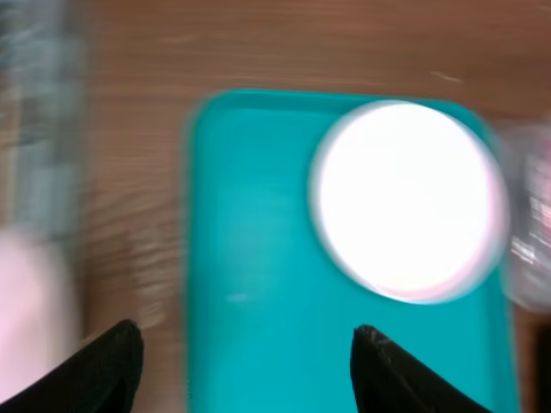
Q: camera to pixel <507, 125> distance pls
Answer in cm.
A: Depth: 42.0 cm.
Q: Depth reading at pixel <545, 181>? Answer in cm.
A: Maybe 39.6 cm.
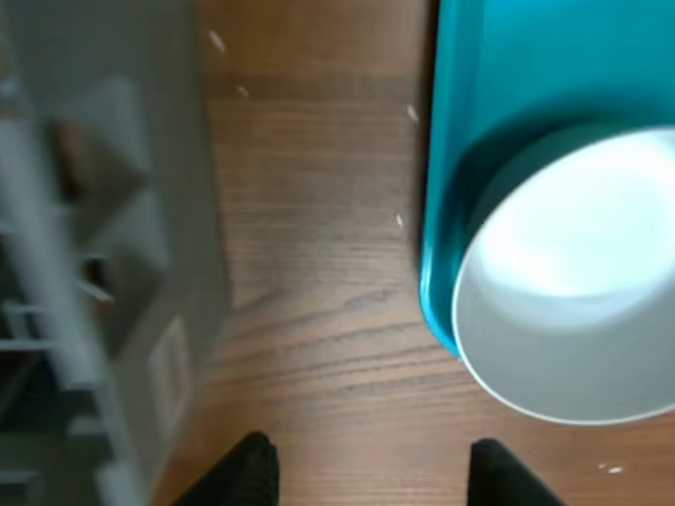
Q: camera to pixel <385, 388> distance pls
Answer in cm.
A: Depth: 27.6 cm.
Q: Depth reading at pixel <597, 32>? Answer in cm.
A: Maybe 18.7 cm.
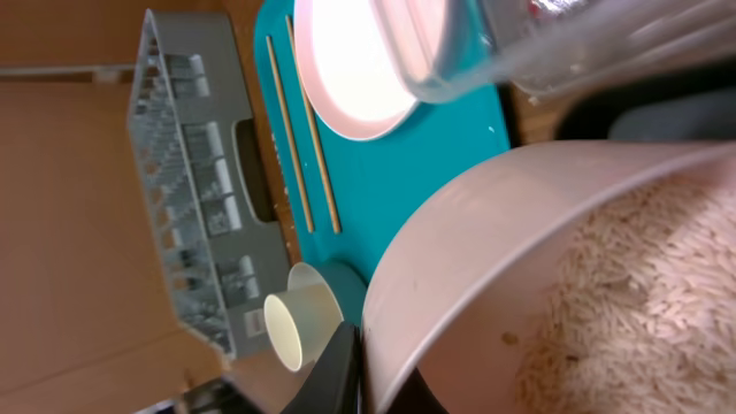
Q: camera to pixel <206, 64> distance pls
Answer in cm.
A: Depth: 51.4 cm.
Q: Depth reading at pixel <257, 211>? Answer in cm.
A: Maybe 53.1 cm.
